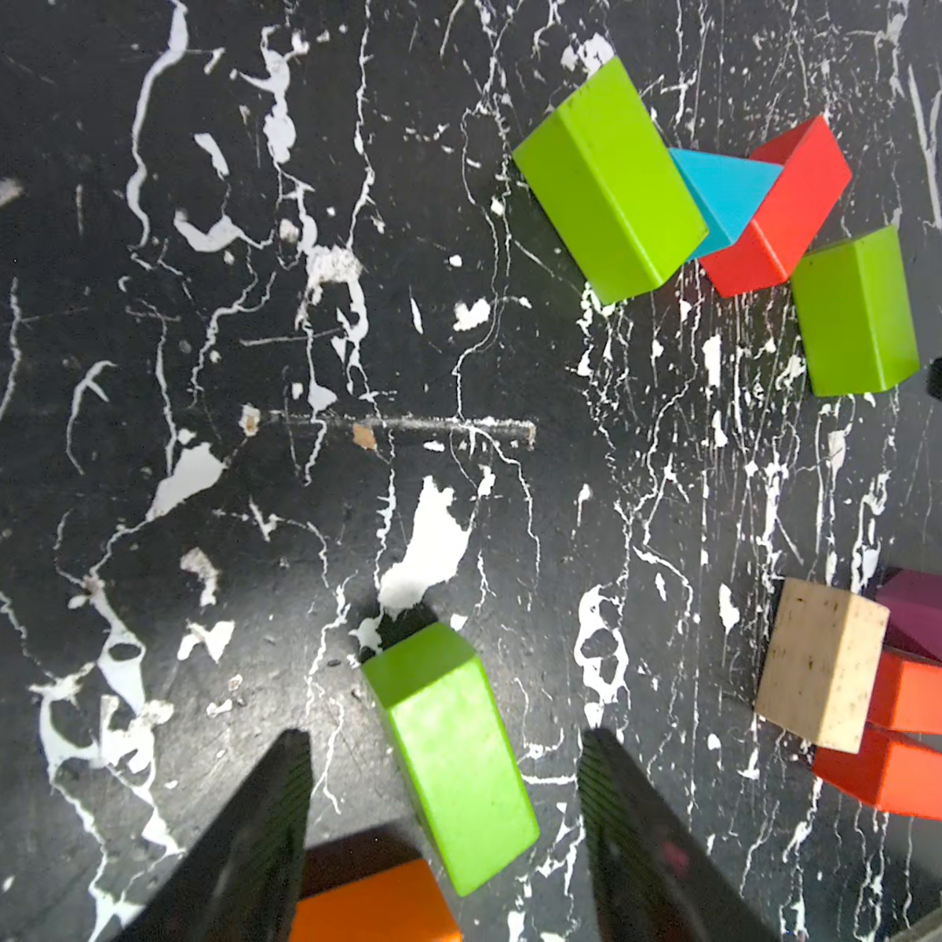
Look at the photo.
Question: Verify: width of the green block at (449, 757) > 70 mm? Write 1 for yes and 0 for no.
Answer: 0

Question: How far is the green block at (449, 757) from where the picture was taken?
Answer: around 14 cm

